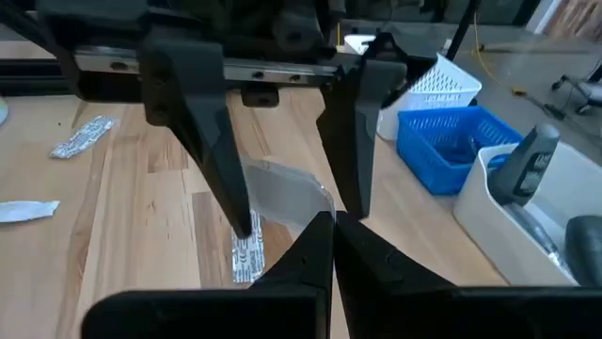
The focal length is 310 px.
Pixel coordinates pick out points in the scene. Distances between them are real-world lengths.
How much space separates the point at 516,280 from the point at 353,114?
0.257 metres

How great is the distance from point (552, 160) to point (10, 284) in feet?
1.780

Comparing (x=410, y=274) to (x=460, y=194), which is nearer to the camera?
(x=410, y=274)

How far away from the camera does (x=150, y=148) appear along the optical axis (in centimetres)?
36.7

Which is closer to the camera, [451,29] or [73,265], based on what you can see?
[73,265]

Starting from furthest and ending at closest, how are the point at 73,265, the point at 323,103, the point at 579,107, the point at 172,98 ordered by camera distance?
the point at 579,107 > the point at 323,103 > the point at 73,265 > the point at 172,98

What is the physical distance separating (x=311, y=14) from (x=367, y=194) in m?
0.088

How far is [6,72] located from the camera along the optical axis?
0.408 meters

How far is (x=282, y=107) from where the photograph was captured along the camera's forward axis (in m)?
0.479

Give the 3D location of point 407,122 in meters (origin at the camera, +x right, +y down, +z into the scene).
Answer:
(0.127, -0.058, 0.383)

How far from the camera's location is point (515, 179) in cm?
31.5

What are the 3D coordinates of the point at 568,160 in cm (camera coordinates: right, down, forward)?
(29.9, -0.9, 34.5)

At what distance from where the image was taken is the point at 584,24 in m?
4.357

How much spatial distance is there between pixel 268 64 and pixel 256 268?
18.1 centimetres

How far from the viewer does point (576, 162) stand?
1.110 ft

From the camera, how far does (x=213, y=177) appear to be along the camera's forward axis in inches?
4.79

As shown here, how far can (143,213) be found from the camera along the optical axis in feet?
0.971
